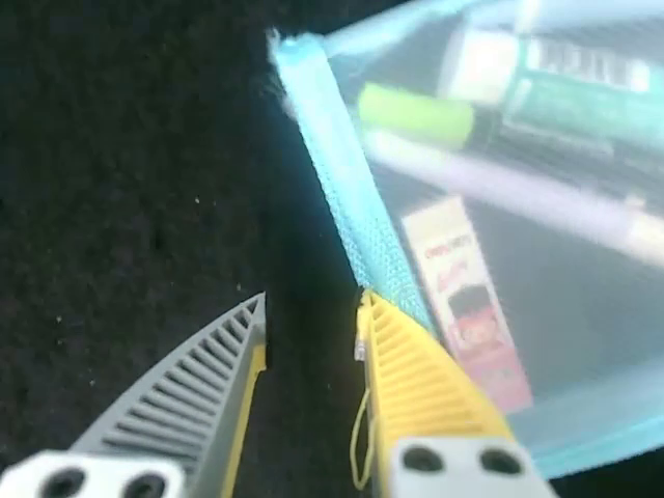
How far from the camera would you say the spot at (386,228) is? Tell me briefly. 5.2 inches or so.
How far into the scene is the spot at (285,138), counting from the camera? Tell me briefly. Close to 5.0 inches.
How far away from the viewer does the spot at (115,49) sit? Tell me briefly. Roughly 4.8 inches.
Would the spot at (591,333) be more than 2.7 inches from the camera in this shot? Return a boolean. True
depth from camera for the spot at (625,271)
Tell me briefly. Roughly 5.6 inches.
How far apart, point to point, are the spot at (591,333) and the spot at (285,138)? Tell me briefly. Best guess: 4.2 inches.
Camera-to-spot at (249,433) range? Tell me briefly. I'd say 5.4 inches.
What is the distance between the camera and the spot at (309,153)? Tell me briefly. It's roughly 5.0 inches from the lens.
